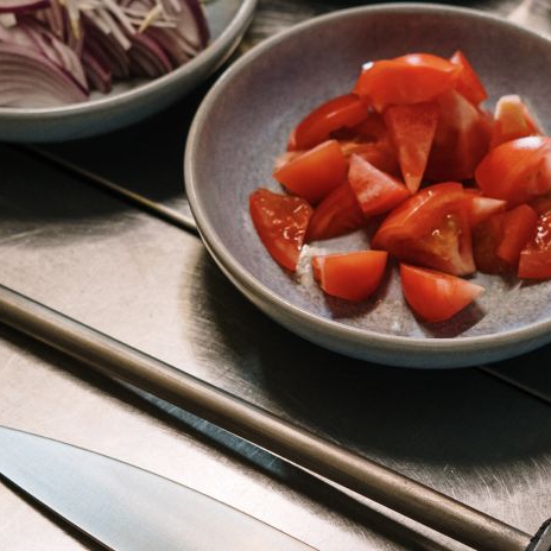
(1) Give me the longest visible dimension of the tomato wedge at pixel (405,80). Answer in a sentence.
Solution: The maximum extent of the tomato wedge at pixel (405,80) is roughly 44 mm.
